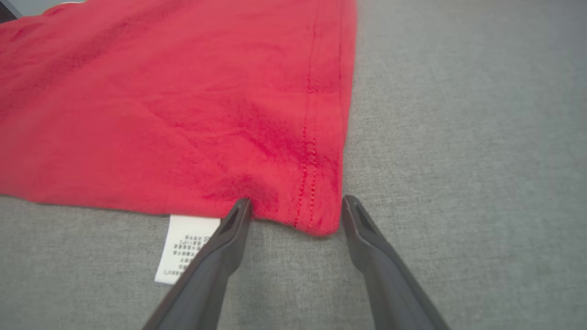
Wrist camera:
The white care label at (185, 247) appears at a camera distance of 10 cm.
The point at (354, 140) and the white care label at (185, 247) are 9 cm apart.
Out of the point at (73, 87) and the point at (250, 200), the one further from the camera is the point at (73, 87).
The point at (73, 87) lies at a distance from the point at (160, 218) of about 13 cm.
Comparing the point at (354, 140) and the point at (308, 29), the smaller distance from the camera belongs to the point at (354, 140).
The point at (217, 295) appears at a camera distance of 7 cm.
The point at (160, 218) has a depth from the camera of 11 cm.
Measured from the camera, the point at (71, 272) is 11 cm away.
